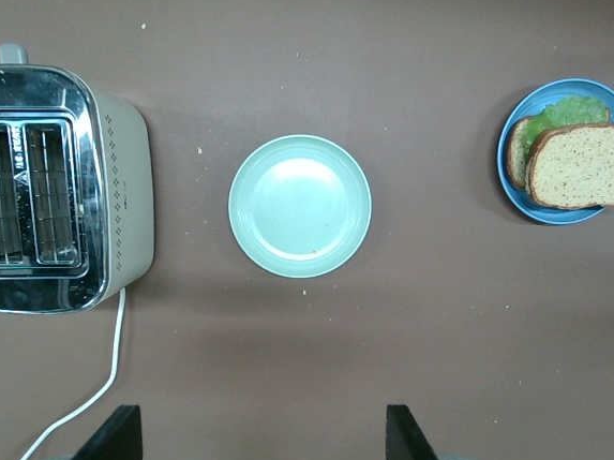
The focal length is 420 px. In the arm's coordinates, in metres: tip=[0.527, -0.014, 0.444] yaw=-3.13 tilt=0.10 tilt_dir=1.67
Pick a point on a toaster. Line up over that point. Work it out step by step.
Toaster: pixel (48, 172)
Going straight down, the gripper lands at: (281, 241)
Offset right in the image ≈ -0.238 m
Offset up in the image ≈ 0.102 m
Image right, in the arm's axes = (cos(yaw), sin(yaw)) = (cos(-3.13), sin(-3.13)) = (-1.000, -0.012)
Image up, in the arm's axes = (-sin(yaw), cos(yaw)) = (0.012, -1.000)
Move = offset right × image right + offset up × image up = -0.238 × (-1.000, -0.012) + 0.102 × (0.012, -1.000) = (0.239, -0.099) m
Goal = tip + move = (0.527, -0.014) + (0.239, -0.099) = (0.766, -0.113) m
Distance to move = √(0.239² + (-0.099)²) = 0.259 m
Lined up to begin with (within 0.02 m)? 0.259 ≥ 0.02, so no
